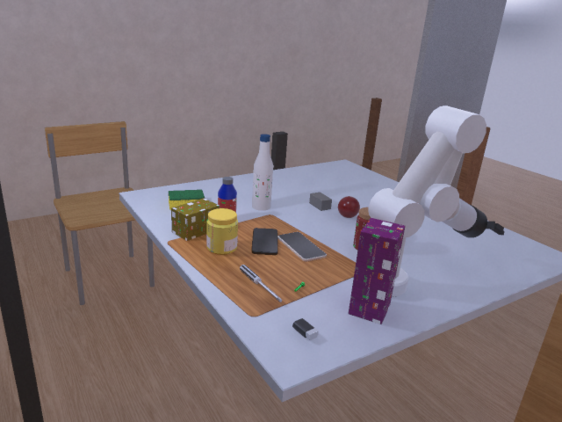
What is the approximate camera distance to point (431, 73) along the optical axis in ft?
8.636

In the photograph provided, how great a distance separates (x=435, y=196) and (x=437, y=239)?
1.326ft

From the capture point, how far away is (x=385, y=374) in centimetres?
211.8

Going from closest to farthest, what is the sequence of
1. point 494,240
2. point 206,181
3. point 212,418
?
point 494,240, point 206,181, point 212,418

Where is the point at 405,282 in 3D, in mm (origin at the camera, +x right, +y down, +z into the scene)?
(276, 160, 1060)

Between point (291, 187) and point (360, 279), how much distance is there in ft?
2.472

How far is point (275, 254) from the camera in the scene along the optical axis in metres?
1.190

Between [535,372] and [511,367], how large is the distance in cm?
65.4

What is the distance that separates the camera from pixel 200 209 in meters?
1.241

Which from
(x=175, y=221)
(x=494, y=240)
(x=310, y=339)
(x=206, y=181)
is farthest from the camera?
(x=206, y=181)

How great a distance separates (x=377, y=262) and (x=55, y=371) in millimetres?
1662

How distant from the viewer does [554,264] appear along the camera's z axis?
126.4 centimetres

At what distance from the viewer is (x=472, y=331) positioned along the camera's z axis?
246.4 cm

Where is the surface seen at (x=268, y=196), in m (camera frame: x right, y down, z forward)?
(-0.040, -0.045, 1.443)

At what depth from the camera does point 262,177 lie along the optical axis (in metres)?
1.409

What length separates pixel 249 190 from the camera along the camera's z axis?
160.7 cm

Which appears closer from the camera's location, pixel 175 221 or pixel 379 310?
pixel 379 310

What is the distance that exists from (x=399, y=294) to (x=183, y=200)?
2.264 feet

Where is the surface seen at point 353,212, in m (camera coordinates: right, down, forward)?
(0.216, 0.004, 1.412)

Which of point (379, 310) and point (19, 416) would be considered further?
point (19, 416)

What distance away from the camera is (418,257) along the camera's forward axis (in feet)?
4.085

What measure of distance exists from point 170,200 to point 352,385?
119.7 centimetres

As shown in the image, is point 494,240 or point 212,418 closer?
point 494,240
